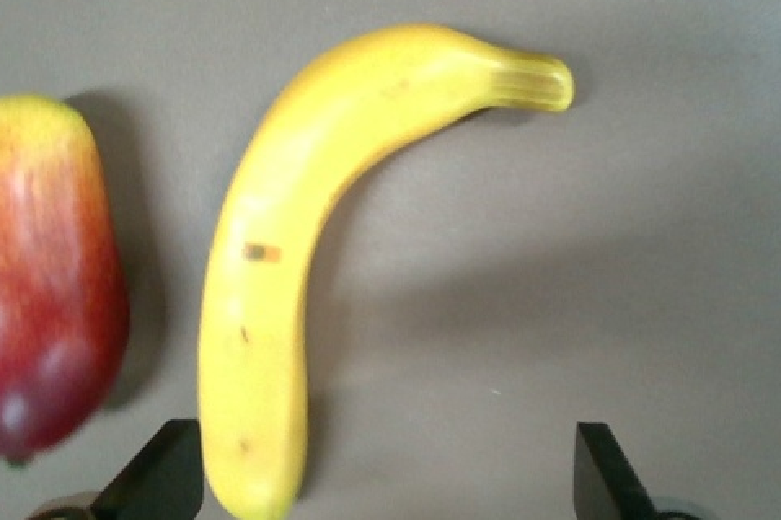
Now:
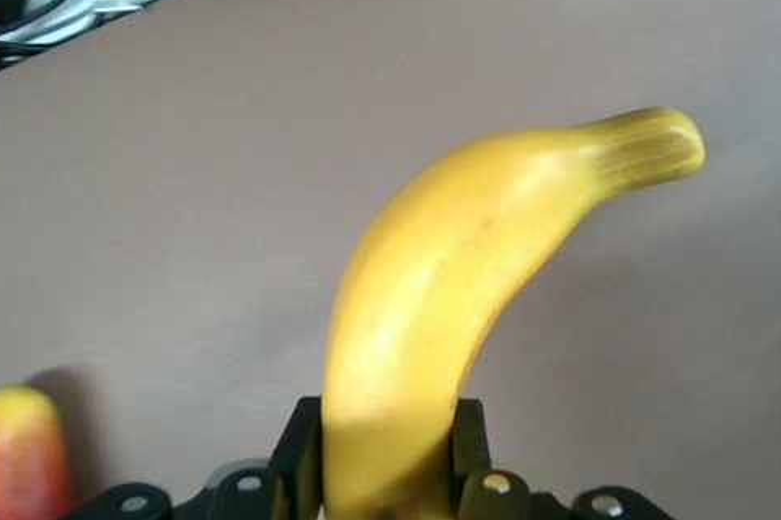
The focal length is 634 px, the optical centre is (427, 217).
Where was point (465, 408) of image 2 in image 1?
on the gripper
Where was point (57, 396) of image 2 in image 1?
[100, 132]
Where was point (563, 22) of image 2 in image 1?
out of view
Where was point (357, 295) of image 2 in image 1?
moved
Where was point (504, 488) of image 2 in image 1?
on the gripper
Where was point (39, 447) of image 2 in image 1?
[76, 188]
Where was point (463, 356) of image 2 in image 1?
moved
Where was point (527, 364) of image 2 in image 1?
out of view
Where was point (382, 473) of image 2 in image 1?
moved
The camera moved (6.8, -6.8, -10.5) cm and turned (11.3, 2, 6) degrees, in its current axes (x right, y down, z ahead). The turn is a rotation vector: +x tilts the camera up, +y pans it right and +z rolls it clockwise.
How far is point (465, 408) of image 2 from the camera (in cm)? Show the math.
Same point in image 1: it moves with the camera, so can't triangulate
Depth by eye ≈ 15.3 cm
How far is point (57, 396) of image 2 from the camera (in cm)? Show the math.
Same point in image 1: (100, 132)
Lens distortion: small
With the camera's turn undone = (100, 132) rotated by (-11.3, -2, -6) degrees = (71, 293)
Shift in y = 293 - 396 = -103 px
Pixels from centre = 293 - 217 = 76 px
Depth = (focal length * move down - pixels from centre * move ahead) / shift = (634 * (-6.8) - 76 * (-10.5)) / (-103) = (-4311.2 - (-798)) / (-103) = -3513.2 / (-103) = 34.1 cm
